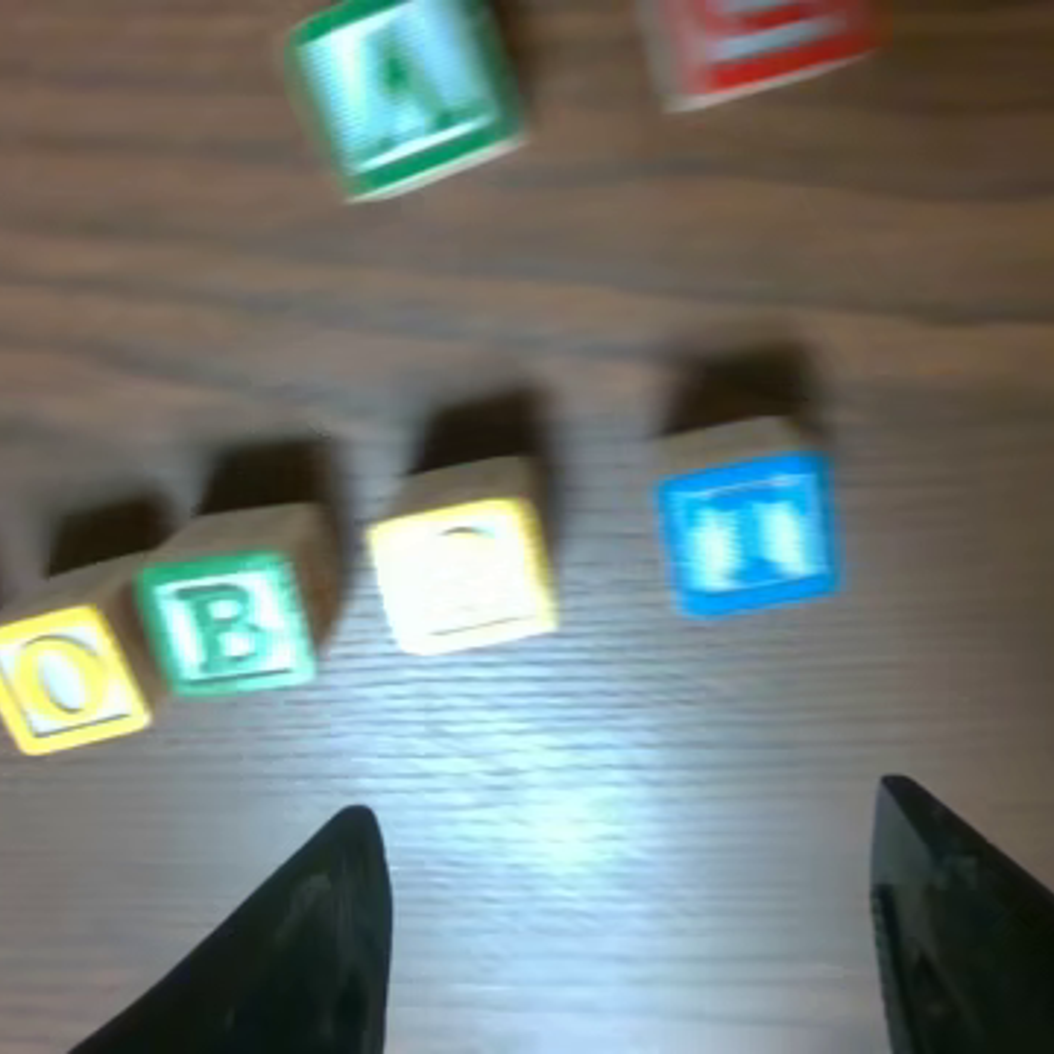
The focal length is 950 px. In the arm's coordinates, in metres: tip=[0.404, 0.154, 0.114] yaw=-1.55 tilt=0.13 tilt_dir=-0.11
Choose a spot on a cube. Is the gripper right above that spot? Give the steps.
Cube: pixel (458, 551)
Where the gripper would land: (595, 512)
Error right in the image ~ -0.027 m
Error up in the image ~ 0.001 m
Image right, in the arm's axes = (cos(yaw), sin(yaw)) = (cos(-1.55), sin(-1.55)) = (0.021, -1.000)
Image up, in the arm's axes = (-sin(yaw), cos(yaw)) = (1.000, 0.021)
Move = error right * image right + error up * image up = -0.027 * (0.021, -1.000) + 0.001 * (1.000, 0.021) = (0.000, 0.027) m
Goal = tip + move = (0.404, 0.154) + (0.000, 0.027) = (0.404, 0.181) m
Length of the move = sqrt(0.000**2 + 0.027**2) = 0.027 m
Lined up (within 0.02 m)? 0.027 >= 0.02, so no
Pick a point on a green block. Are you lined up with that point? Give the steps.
Green block: pixel (399, 77)
Where the gripper would land: (595, 512)
Error right in the image ~ -0.033 m
Error up in the image ~ 0.086 m
Image right, in the arm's axes = (cos(yaw), sin(yaw)) = (cos(-1.55), sin(-1.55)) = (0.021, -1.000)
Image up, in the arm's axes = (-sin(yaw), cos(yaw)) = (1.000, 0.021)
Move = error right * image right + error up * image up = -0.033 * (0.021, -1.000) + 0.086 * (1.000, 0.021) = (0.085, 0.035) m
Goal = tip + move = (0.404, 0.154) + (0.085, 0.035) = (0.489, 0.189) m
Length of the move = sqrt(0.085**2 + 0.035**2) = 0.092 m
Lined up (within 0.02 m)? 0.092 >= 0.02, so no
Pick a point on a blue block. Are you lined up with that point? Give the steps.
Blue block: pixel (745, 510)
Where the gripper would land: (595, 512)
Error right in the image ~ 0.029 m
Error up in the image ~ 0.009 m
Image right, in the arm's axes = (cos(yaw), sin(yaw)) = (cos(-1.55), sin(-1.55)) = (0.021, -1.000)
Image up, in the arm's axes = (-sin(yaw), cos(yaw)) = (1.000, 0.021)
Move = error right * image right + error up * image up = 0.029 * (0.021, -1.000) + 0.009 * (1.000, 0.021) = (0.010, -0.029) m
Goal = tip + move = (0.404, 0.154) + (0.010, -0.029) = (0.414, 0.125) m
Length of the move = sqrt(0.010**2 + (-0.029)**2) = 0.031 m
Lined up (within 0.02 m)? 0.031 >= 0.02, so no
